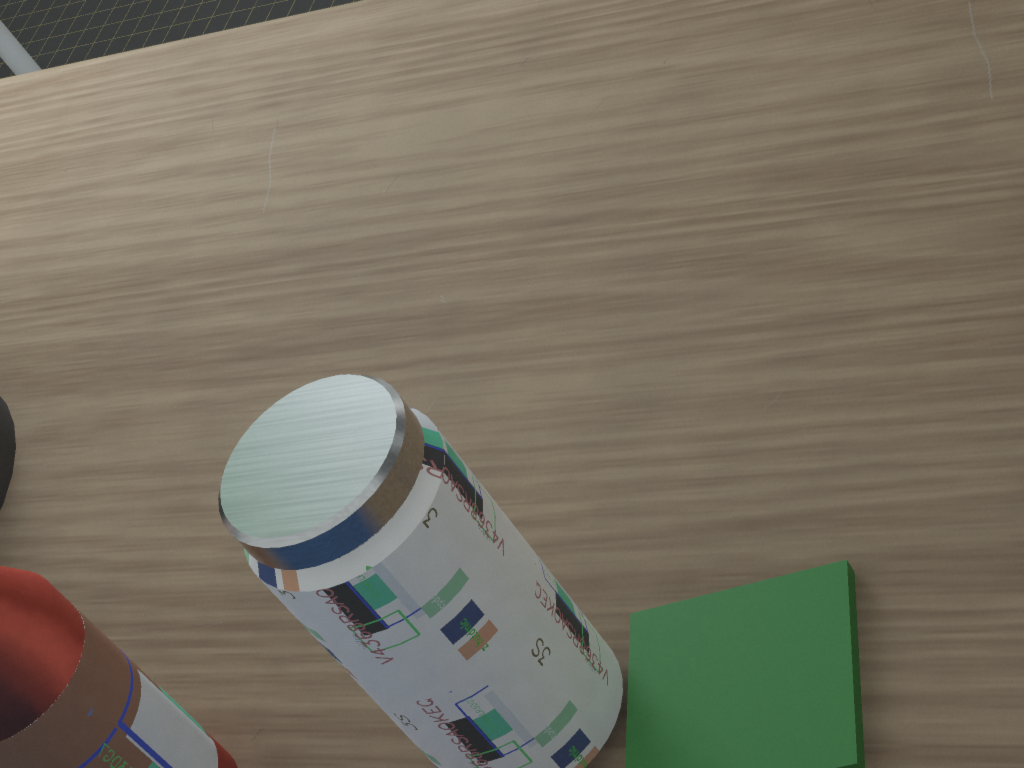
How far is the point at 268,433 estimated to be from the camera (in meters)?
0.635

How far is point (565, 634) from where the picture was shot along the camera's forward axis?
26.32 inches

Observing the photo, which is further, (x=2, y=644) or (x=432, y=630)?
(x=2, y=644)

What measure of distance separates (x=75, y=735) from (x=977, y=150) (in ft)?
1.262

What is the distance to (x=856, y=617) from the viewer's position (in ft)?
2.228

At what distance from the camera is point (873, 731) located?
2.130ft

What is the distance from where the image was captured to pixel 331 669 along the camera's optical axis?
77.7 centimetres

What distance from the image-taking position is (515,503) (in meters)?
0.787

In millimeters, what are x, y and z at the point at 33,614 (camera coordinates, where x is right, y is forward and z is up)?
(-153, 684, -74)

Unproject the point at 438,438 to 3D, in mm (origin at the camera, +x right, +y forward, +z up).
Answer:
(-22, 628, -16)

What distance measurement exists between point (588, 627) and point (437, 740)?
62mm

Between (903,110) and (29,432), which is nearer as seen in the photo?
(903,110)

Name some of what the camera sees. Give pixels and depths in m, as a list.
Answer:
- jar (417, 580): 0.616 m

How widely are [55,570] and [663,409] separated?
0.277 m

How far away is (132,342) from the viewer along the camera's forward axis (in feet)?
3.194

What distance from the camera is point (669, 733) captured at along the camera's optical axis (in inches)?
26.62

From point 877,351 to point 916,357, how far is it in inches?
0.63

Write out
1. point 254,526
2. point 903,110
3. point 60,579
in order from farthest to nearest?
point 60,579 > point 903,110 > point 254,526
